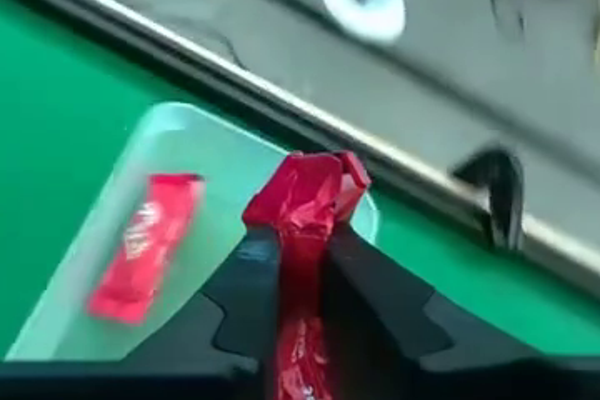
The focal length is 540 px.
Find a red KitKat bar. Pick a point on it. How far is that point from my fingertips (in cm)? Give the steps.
Where the fingertips would meet: pixel (310, 252), depth ≈ 10.9 cm
Red KitKat bar: pixel (124, 294), depth ≈ 26.6 cm
Forward = object depth - fingertip depth = 26.6 - 10.9 = 15.7 cm
Right of the fingertips ≈ -7.8 cm
Down from the fingertips ≈ 4.8 cm
Straight-line distance = √(forward² + right² + down²) = √(15.7² + (-7.8)² + 4.8²) = 18.2 cm
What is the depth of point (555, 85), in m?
1.867
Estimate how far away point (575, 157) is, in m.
1.713
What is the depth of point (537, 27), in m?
2.014
